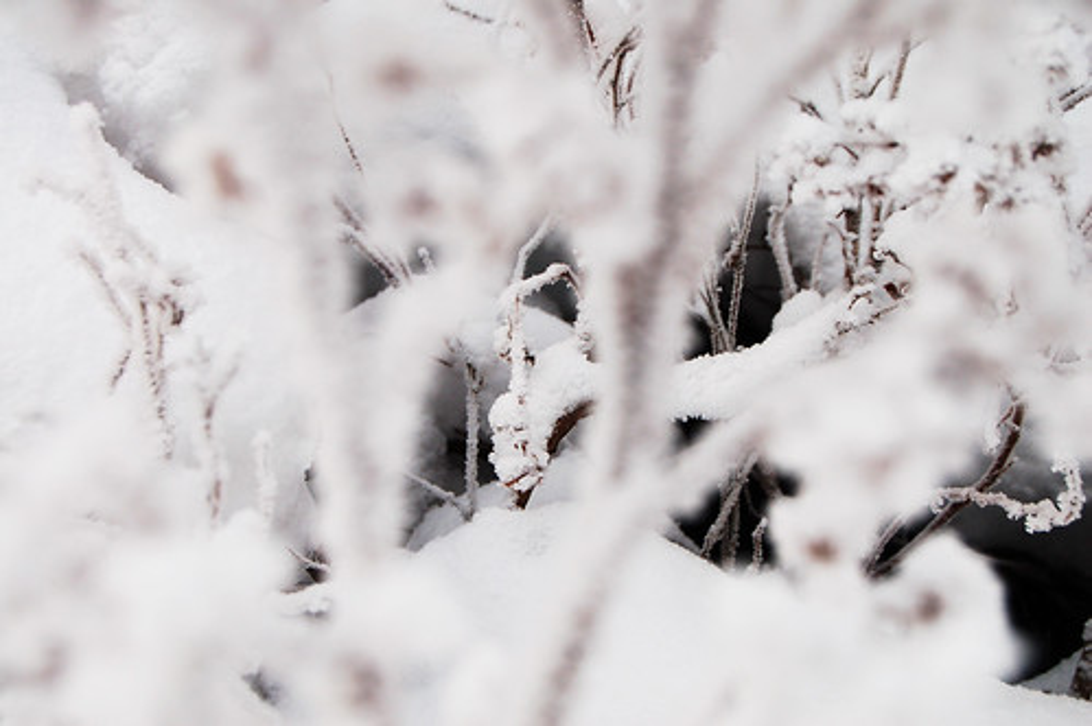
the small branch fork @ (953, 501) breadth:
8 millimeters
the frost-covered stem @ (132, 280) depth estimate:
395 millimeters
spatial distance the frost-covered stem @ (132, 280) to the small branch fork @ (953, 501):
405 millimeters
the small branch fork @ (953, 501) range from camera:
549 millimeters
